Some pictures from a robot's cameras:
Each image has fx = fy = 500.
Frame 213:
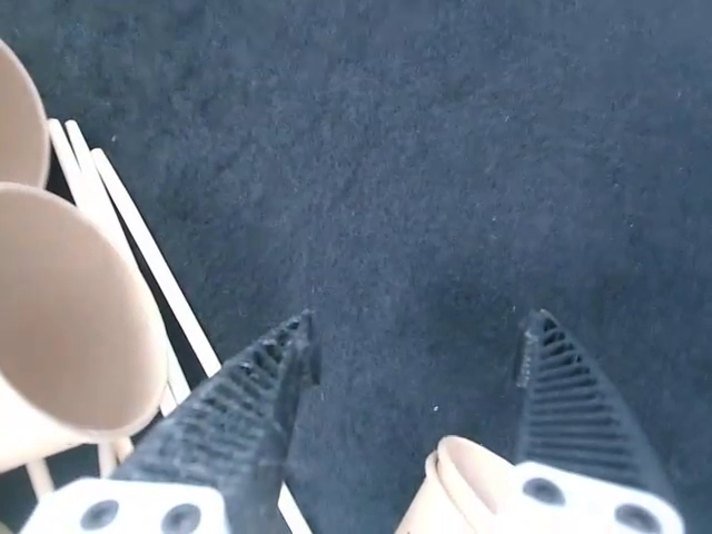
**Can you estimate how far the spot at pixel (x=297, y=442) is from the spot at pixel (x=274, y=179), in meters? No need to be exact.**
Measured in 3D, the distance from the spot at pixel (x=274, y=179) to the spot at pixel (x=297, y=442) is 0.10 m.

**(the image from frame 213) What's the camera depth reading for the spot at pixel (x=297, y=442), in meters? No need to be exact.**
The z-distance from the camera to the spot at pixel (x=297, y=442) is 0.18 m.

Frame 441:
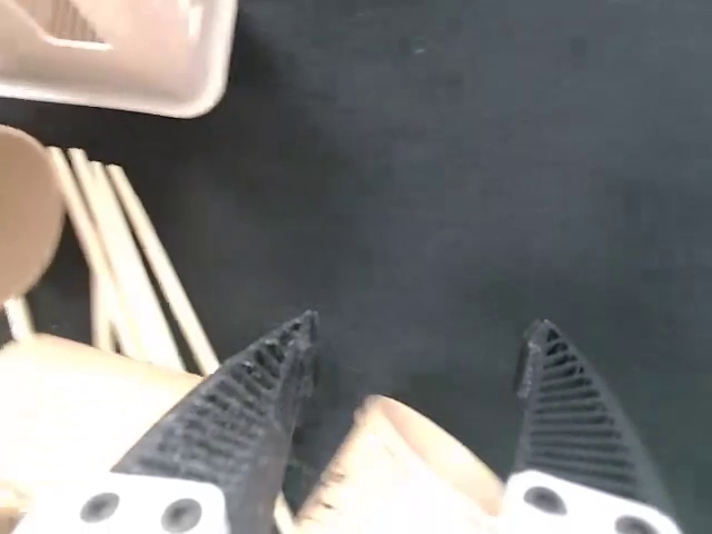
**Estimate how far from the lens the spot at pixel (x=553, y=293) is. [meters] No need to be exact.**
Relative to the camera, the spot at pixel (x=553, y=293) sits at a depth of 0.24 m.

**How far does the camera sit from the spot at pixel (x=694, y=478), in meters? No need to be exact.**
The spot at pixel (x=694, y=478) lies at roughly 0.23 m from the camera.

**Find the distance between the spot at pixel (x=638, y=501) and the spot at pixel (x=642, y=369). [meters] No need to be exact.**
Measured in 3D, the distance from the spot at pixel (x=638, y=501) to the spot at pixel (x=642, y=369) is 0.19 m.

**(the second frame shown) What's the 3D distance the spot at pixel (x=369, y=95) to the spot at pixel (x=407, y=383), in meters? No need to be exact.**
The spot at pixel (x=369, y=95) and the spot at pixel (x=407, y=383) sit about 0.14 m from each other.

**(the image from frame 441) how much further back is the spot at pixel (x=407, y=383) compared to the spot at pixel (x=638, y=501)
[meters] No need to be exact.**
The spot at pixel (x=407, y=383) sits deeper in the scene than the spot at pixel (x=638, y=501), by 0.15 m.

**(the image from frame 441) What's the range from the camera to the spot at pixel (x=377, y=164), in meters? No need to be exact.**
The z-distance from the camera to the spot at pixel (x=377, y=164) is 0.24 m.

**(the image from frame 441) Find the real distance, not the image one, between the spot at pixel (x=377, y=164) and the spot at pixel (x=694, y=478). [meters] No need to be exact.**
Taking depth into account, the spot at pixel (x=377, y=164) and the spot at pixel (x=694, y=478) are 0.21 m apart.

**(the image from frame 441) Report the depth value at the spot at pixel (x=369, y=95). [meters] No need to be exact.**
The camera depth at the spot at pixel (x=369, y=95) is 0.24 m.

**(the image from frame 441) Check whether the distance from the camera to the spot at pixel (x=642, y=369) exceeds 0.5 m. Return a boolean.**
False

